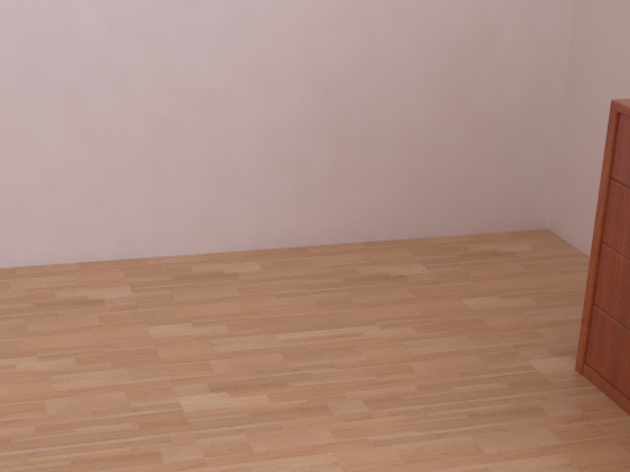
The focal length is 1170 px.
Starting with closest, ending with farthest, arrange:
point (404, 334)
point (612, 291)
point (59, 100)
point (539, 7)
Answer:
point (612, 291) < point (404, 334) < point (59, 100) < point (539, 7)

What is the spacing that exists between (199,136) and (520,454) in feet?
4.27

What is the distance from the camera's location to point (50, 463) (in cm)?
217

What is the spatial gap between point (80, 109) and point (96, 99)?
0.05 m

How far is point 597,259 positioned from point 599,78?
0.88m

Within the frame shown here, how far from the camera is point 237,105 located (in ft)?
10.3

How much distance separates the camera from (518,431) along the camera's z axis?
7.76 ft

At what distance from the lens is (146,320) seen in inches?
110

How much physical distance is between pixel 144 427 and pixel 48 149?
3.25 ft

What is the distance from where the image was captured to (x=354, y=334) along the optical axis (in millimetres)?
2776

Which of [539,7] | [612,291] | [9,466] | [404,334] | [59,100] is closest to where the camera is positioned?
[9,466]

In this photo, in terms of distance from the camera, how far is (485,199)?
346 cm

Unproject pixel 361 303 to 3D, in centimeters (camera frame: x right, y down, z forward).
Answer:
(12, 17, 296)

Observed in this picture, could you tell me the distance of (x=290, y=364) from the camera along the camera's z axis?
2.61 meters

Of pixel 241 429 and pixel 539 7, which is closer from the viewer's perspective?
pixel 241 429

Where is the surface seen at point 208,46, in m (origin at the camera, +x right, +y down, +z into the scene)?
(-0.28, -0.49, 3.05)

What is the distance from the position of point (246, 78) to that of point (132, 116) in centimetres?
32

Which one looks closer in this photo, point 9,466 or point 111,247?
point 9,466

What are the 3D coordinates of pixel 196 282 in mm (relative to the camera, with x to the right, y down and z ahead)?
(-310, 121, 3044)

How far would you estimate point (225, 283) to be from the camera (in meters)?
3.04

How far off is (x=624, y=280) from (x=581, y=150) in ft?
3.19

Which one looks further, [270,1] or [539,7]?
[539,7]

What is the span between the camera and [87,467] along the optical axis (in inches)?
85.0
